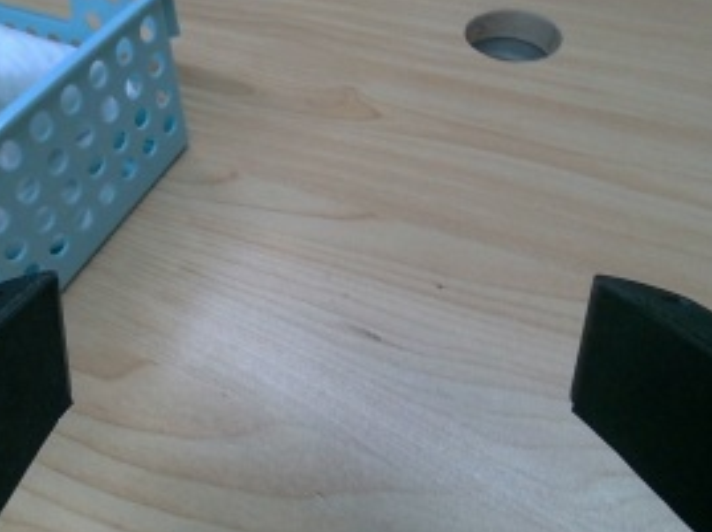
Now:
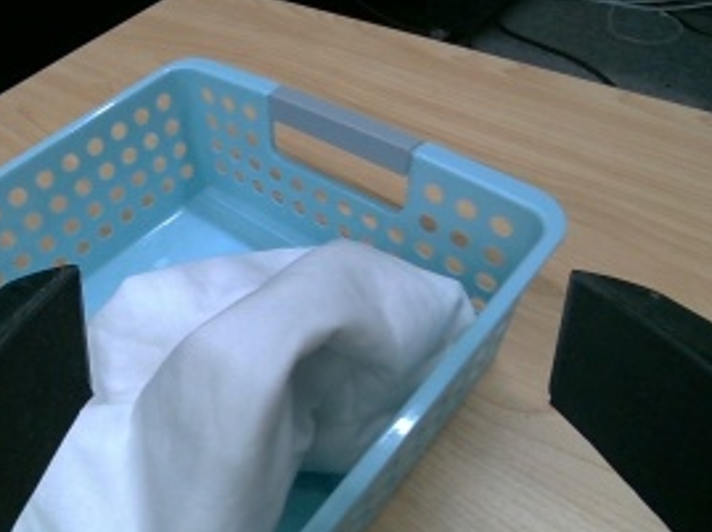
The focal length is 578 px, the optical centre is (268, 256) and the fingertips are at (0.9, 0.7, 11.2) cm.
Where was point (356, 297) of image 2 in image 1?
out of view
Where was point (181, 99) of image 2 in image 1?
out of view
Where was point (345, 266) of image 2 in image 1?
out of view
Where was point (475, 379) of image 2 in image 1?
[168, 163]
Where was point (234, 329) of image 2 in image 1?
out of view
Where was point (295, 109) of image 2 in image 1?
out of view
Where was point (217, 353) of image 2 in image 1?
out of view
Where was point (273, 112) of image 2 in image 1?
out of view
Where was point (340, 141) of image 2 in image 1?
out of view
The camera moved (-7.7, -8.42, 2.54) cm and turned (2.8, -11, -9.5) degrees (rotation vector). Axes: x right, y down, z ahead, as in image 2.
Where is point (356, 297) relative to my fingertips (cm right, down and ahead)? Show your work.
Match in image 1: out of view, so can't triangulate
Estimated depth ≈ 16.7 cm
Right of the camera = (x − centre x) × depth ÷ focal length = (356 − 268) × 16.7 ÷ 578 = 2.5 cm
Down from the camera = (y − centre y) × depth ÷ focal length = (297 − 256) × 16.7 ÷ 578 = 1.2 cm
From the fingertips = (right, down, depth) − fingertips = (2.5, 1.2, 16.7) − (0.9, 0.7, 11.2) = (1.6, 0.5, 5.5) cm
Would closing now pinch that exact spot? no
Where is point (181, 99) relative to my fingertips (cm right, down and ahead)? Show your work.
Match in image 1: out of view, so can't triangulate
Estimated depth ≈ 30.6 cm
Right of the camera = (x − centre x) × depth ÷ focal length = (181 − 268) × 30.6 ÷ 578 = -4.6 cm
Down from the camera = (y − centre y) × depth ÷ focal length = (99 − 256) × 30.6 ÷ 578 = -8.3 cm
From the fingertips = (right, down, depth) − fingertips = (-4.6, -8.3, 30.6) − (0.9, 0.7, 11.2) = (-5.5, -9.0, 19.4) cm
Would closing now pinch that exact spot? no
